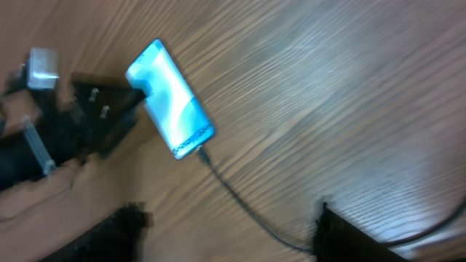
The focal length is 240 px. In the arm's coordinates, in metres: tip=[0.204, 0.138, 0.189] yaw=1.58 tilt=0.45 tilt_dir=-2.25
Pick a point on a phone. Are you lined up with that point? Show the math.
Phone: pixel (182, 121)
Spot straight below the gripper: (291, 136)
Offset right in the picture ≈ -0.148 m
Offset up in the picture ≈ 0.012 m
Picture right, in the arm's axes = (cos(yaw), sin(yaw)) = (cos(1.58), sin(1.58)) = (-0.009, 1.000)
Picture up, in the arm's axes = (-sin(yaw), cos(yaw)) = (-1.000, -0.009)
Move = offset right · picture right + offset up · picture up = -0.148 · (-0.009, 1.000) + 0.012 · (-1.000, -0.009) = (-0.011, -0.148) m
Target = tip + move = (0.204, 0.138) + (-0.011, -0.148) = (0.193, -0.010) m
Distance to move = √((-0.011)² + (-0.148)²) = 0.148 m
Lined up (within 0.02 m)? 0.148 ≥ 0.02, so no
